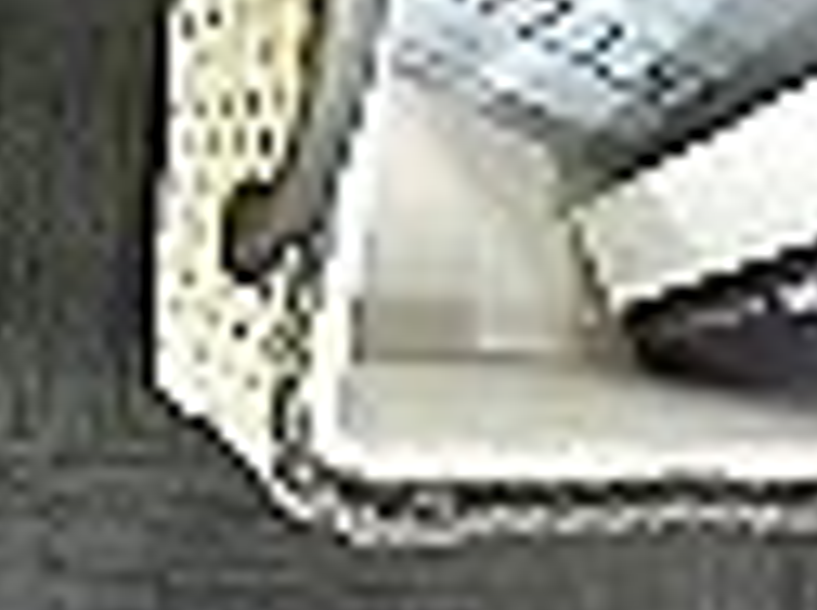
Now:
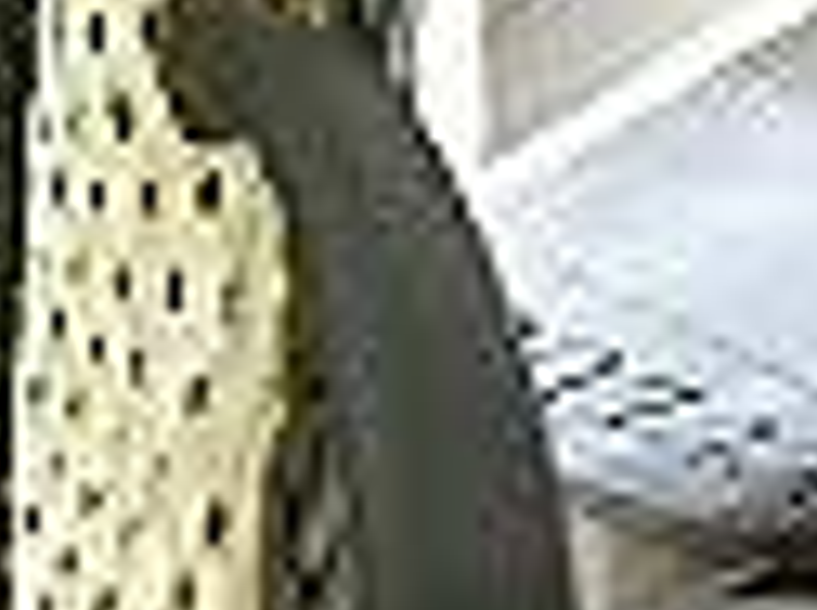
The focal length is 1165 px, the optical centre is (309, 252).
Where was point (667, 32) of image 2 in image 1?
out of view
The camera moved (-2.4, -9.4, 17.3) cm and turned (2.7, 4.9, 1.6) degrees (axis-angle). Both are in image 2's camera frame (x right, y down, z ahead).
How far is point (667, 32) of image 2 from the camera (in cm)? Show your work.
In image 1: out of view, so can't triangulate
Estimated depth ≈ 14.8 cm
